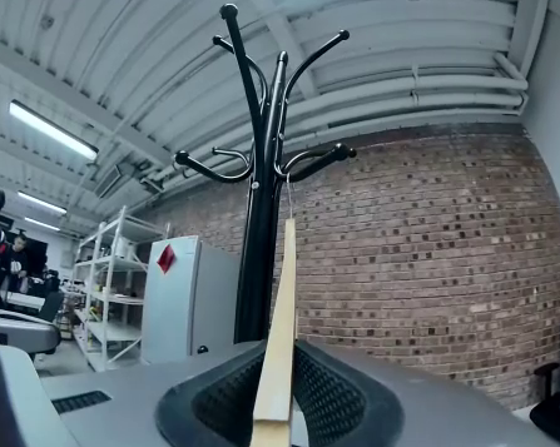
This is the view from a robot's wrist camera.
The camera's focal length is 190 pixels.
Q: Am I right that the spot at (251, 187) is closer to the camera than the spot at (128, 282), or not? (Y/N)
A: Y.
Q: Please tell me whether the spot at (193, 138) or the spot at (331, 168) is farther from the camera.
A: The spot at (193, 138).
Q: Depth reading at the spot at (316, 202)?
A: 4.8 feet.
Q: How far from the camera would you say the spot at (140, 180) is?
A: 6.7 feet.
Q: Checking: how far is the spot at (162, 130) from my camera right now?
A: 5.9 feet.
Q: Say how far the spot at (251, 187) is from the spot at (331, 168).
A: 4.4 feet.
